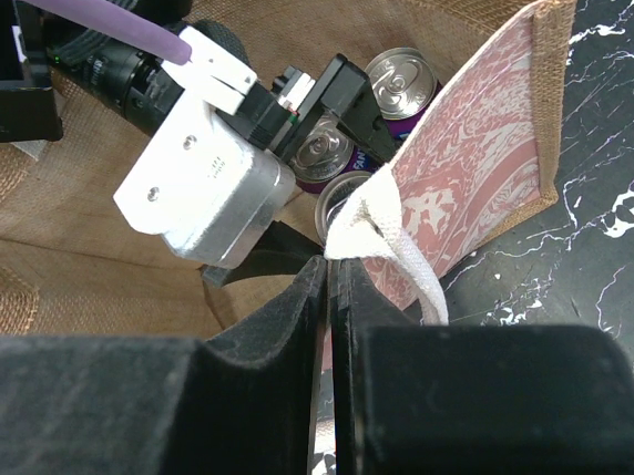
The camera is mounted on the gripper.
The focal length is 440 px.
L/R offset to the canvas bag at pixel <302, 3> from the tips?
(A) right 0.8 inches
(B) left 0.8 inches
(B)
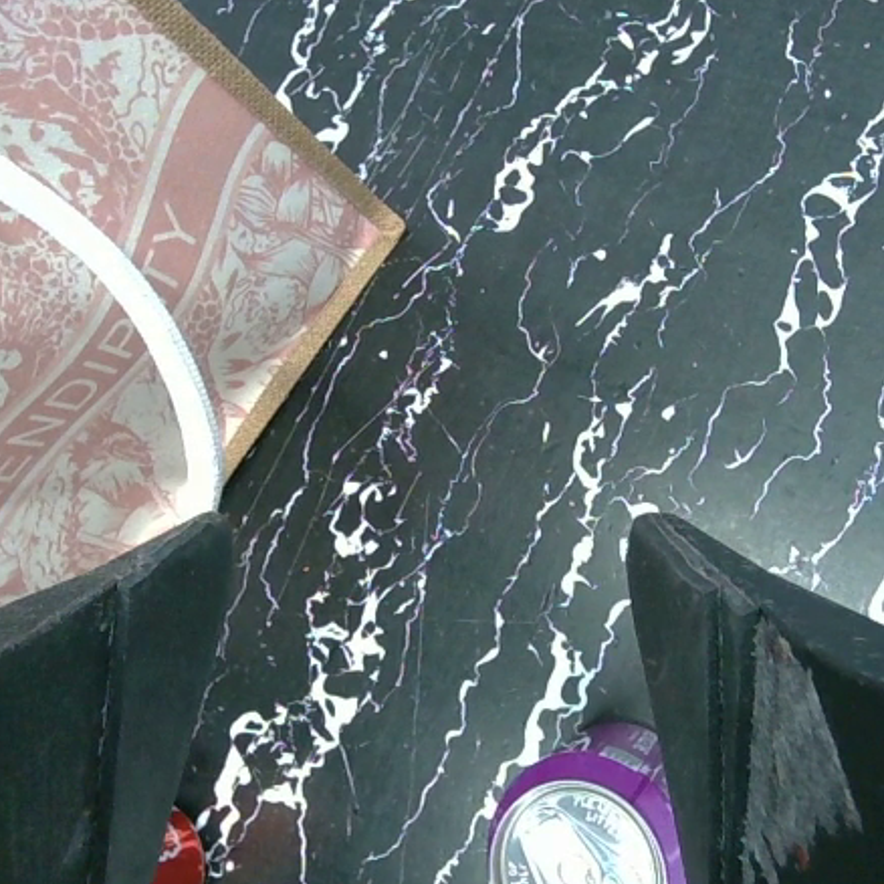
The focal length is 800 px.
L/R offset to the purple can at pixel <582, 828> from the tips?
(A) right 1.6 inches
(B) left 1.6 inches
(A)
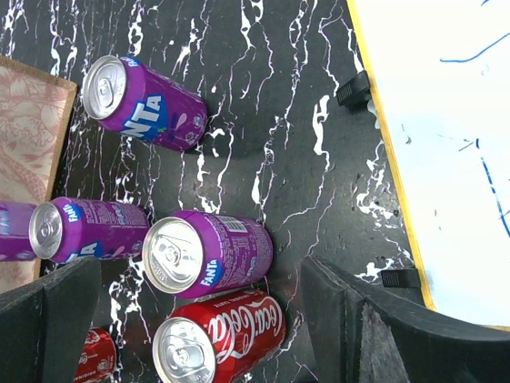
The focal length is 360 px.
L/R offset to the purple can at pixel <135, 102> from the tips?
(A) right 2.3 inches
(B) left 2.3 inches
(B)
